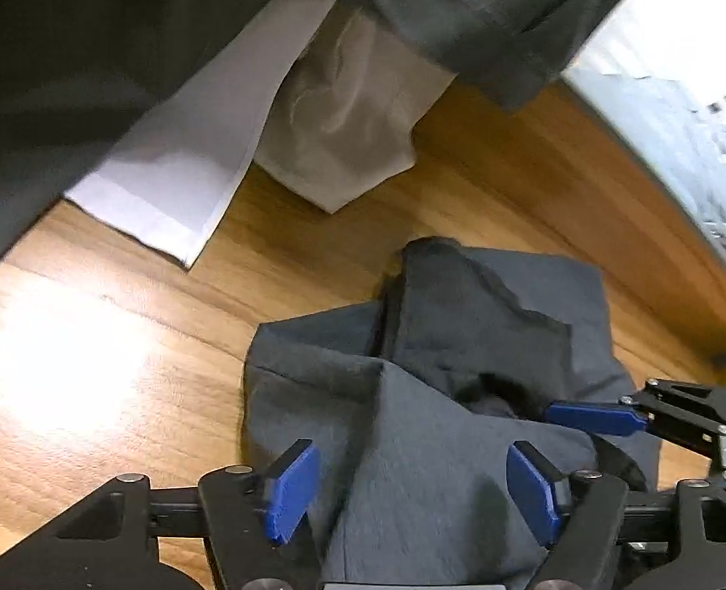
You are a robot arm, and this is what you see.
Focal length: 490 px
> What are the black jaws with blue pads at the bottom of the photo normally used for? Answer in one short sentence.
They are used to grip and pick up objects.
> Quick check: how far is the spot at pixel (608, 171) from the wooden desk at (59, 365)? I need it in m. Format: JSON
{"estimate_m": 0.464}
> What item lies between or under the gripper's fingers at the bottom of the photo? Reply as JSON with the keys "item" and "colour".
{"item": "cloth", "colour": "dark grey"}
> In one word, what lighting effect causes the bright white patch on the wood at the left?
Glare
